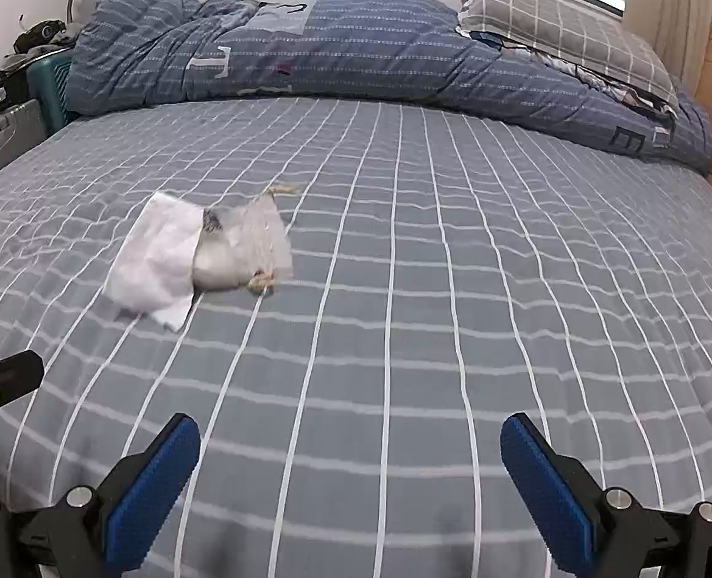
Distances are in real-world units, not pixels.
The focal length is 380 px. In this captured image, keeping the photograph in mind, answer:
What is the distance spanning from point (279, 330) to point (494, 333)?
158 mm

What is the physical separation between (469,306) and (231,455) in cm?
20.3

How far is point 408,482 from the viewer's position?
0.569 ft

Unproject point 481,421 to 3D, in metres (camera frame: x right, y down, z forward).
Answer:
(0.075, 0.078, 0.204)

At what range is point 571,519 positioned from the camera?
0.197ft

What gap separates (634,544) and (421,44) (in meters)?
0.93

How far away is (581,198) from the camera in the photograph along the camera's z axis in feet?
1.63

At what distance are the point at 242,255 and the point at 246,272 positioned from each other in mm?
15

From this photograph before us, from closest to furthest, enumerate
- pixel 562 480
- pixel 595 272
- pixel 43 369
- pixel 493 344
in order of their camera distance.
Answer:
1. pixel 562 480
2. pixel 43 369
3. pixel 493 344
4. pixel 595 272

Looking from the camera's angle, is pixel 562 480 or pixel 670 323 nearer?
pixel 562 480

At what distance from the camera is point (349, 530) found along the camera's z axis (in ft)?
0.51

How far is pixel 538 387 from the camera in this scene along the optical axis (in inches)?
8.87

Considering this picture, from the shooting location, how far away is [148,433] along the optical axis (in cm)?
18.5

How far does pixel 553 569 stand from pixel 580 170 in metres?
0.70

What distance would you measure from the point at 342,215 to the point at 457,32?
0.72 meters

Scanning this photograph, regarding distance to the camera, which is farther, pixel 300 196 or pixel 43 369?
pixel 300 196

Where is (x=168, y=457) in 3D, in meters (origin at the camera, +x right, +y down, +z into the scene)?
(-0.050, 0.044, 0.084)

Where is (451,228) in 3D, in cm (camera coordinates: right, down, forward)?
(9.7, -6.3, 37.6)

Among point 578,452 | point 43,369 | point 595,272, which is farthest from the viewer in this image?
point 595,272

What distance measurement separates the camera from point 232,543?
0.478ft

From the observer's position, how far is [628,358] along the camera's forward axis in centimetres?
25.4

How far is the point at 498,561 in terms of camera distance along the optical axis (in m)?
0.14

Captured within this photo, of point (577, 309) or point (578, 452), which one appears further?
point (577, 309)
